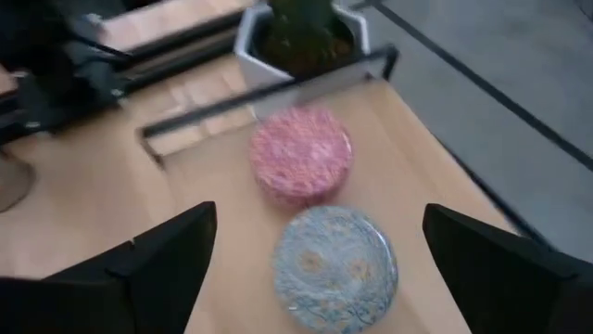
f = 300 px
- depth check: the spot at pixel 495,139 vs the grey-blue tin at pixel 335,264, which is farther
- the spot at pixel 495,139
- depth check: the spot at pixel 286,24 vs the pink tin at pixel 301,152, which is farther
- the spot at pixel 286,24
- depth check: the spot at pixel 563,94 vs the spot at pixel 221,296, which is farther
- the spot at pixel 563,94
